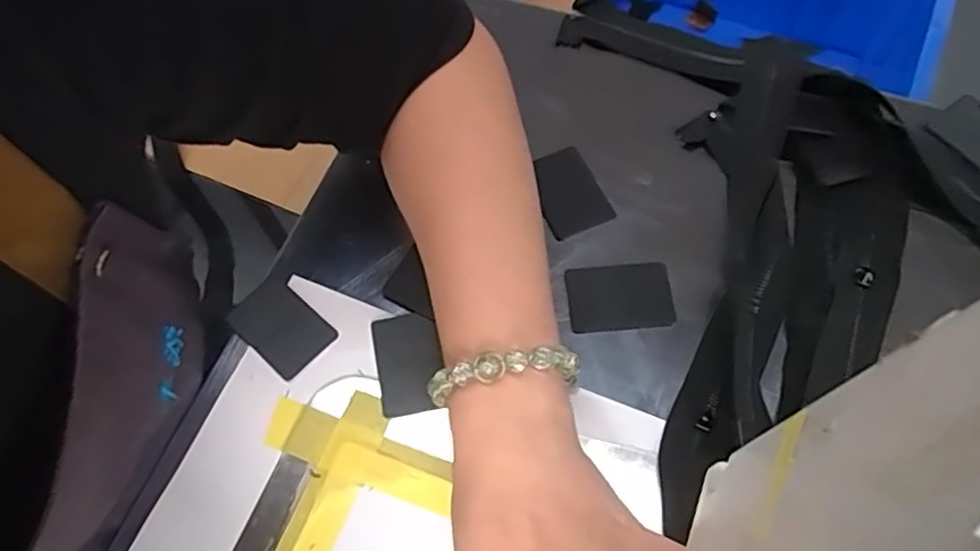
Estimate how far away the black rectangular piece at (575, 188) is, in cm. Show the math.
Edge pixels: (551, 153), (584, 231)
Real size ≈ 4.6 cm
Size in pixels = sqrt((584 - 551)^2 + (231 - 153)^2) = 85 px
Focal length ≈ 650 px
Distance = focal length * real size / size in pixels = 650 * 4.6 / 85 = 35.2 cm
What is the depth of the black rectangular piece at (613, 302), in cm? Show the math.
Edge pixels: (567, 303), (672, 294)
Real size ≈ 5.3 cm
Size in pixels = sqrt((672 - 567)^2 + (303 - 294)^2) = 105 px
Distance = focal length * real size / size in pixels = 650 * 5.3 / 105 = 32.8 cm
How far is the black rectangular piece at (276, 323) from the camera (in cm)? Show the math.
Edge pixels: (248, 295), (314, 358)
Real size ≈ 4.7 cm
Size in pixels = sqrt((314 - 248)^2 + (358 - 295)^2) = 91 px
Distance = focal length * real size / size in pixels = 650 * 4.7 / 91 = 33.6 cm
